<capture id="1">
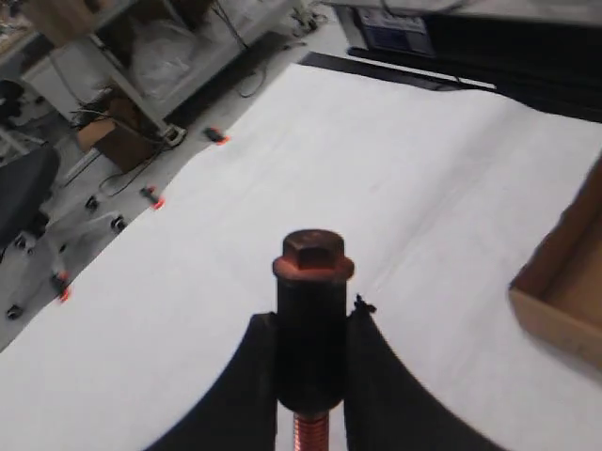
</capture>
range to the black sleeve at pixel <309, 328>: 0.105 m
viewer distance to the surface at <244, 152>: 0.645 m
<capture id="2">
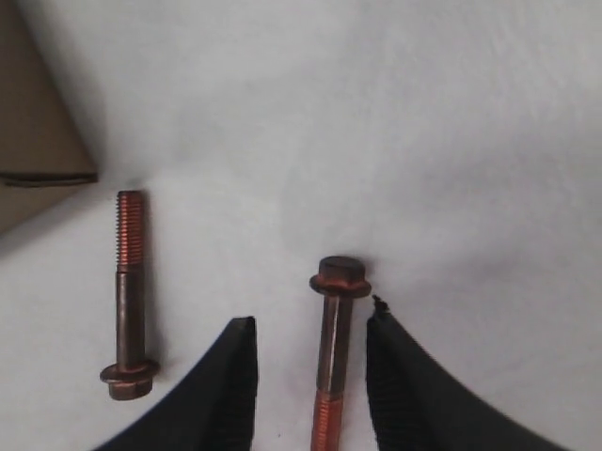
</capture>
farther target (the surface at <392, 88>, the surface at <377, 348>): the surface at <392, 88>
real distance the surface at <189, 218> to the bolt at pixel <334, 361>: 0.074 m
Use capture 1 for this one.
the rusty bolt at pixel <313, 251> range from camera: 0.105 m
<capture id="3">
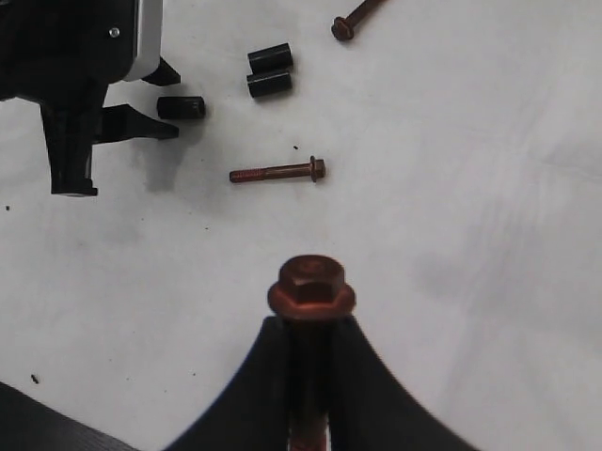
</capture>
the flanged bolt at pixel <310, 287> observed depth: 0.094 m
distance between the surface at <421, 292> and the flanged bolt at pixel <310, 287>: 0.265 m
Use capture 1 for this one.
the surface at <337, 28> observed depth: 2.562 m
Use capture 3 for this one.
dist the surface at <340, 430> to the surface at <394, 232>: 0.273 m
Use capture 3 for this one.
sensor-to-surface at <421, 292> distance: 0.341 m
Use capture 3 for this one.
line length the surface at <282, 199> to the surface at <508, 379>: 0.207 m
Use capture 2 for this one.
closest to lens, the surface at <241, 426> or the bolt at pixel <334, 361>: the surface at <241, 426>
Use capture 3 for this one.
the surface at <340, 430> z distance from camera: 0.087 m
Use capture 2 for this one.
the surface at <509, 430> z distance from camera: 0.069 m
